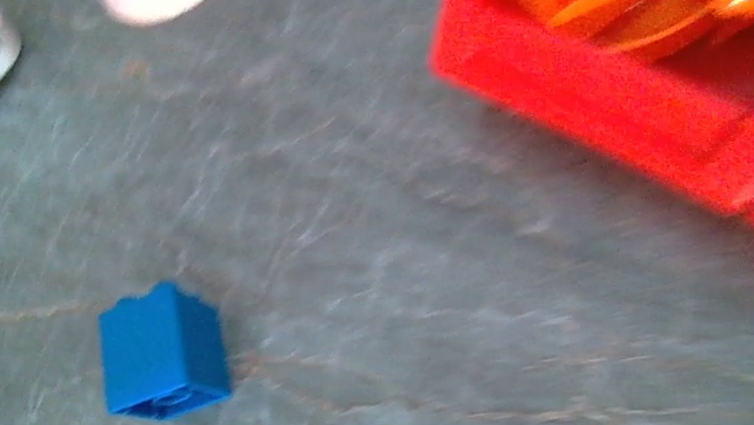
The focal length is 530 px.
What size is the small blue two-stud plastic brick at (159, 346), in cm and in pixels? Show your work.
True span ≈ 5.0 cm
Edge pixels: (148, 293), (174, 417)
Span in pixels = sqrt((174 - 148)^2 + (417 - 293)^2) = 127 px
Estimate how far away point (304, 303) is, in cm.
21.1
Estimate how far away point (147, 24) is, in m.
0.286
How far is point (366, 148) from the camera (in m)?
0.228
